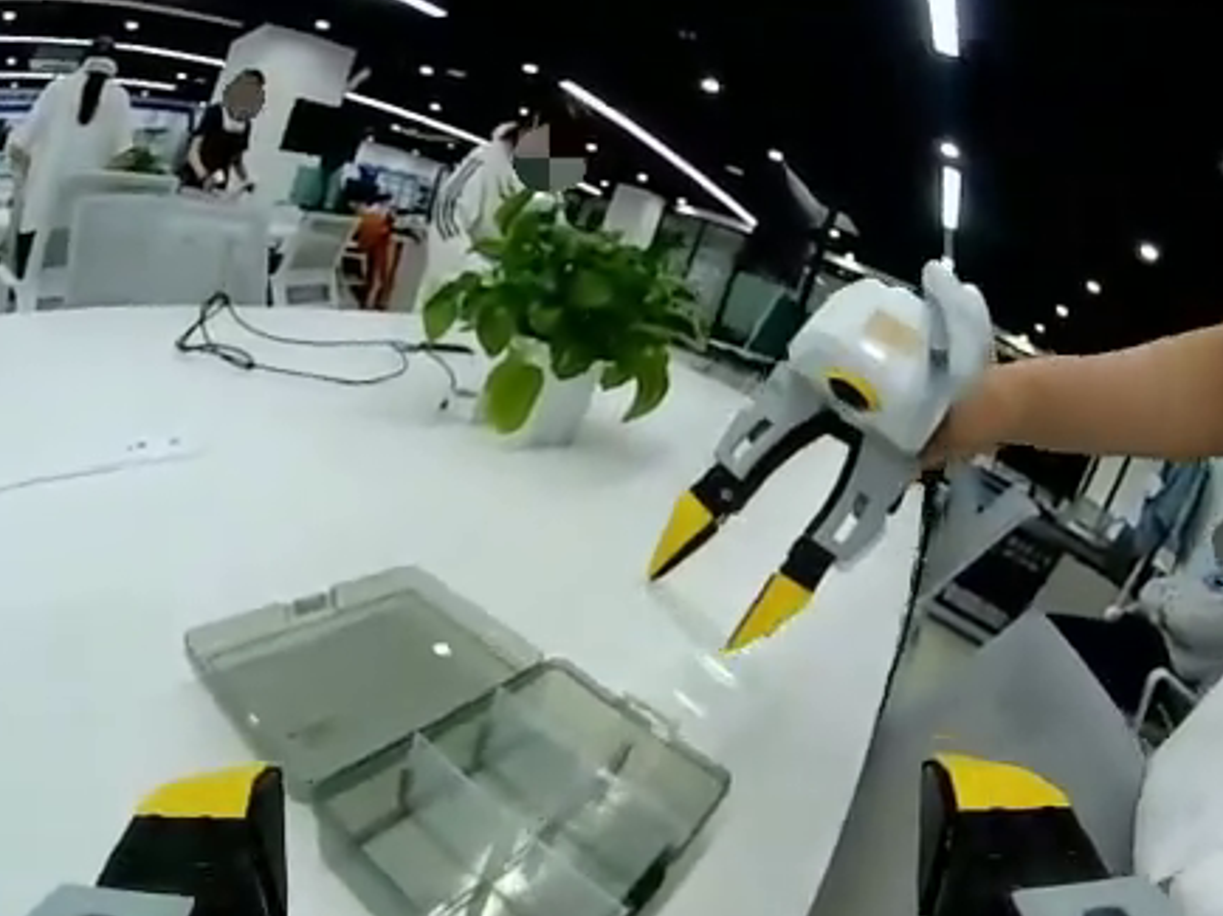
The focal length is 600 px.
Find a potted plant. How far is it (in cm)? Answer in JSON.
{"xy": [573, 308], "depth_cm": 66.9}
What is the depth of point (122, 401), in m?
0.472
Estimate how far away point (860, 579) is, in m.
0.721
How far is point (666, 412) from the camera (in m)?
1.193
